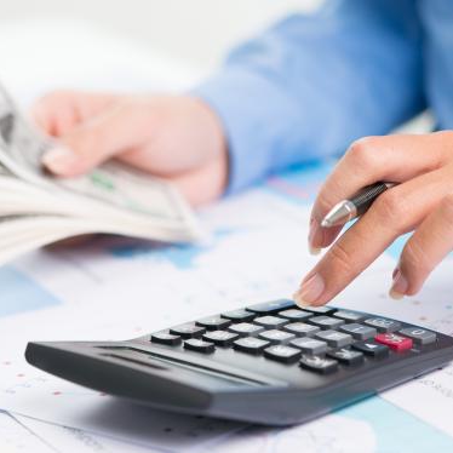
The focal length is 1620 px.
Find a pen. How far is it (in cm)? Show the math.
Pixel: (354, 205)
Edge pixels: (321, 225), (393, 183)
Span in pixels = √((393 - 321)² + (225 - 183)²) = 83 px
True span ≈ 3.6 cm
Depth = focal length × true span / span in pixels = 1620 × 3.6 / 83 = 70.3 cm
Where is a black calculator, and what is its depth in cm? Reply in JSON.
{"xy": [254, 361], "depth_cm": 65.6}
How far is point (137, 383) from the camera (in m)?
0.630
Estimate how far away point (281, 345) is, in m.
0.666
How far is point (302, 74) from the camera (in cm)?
102.5
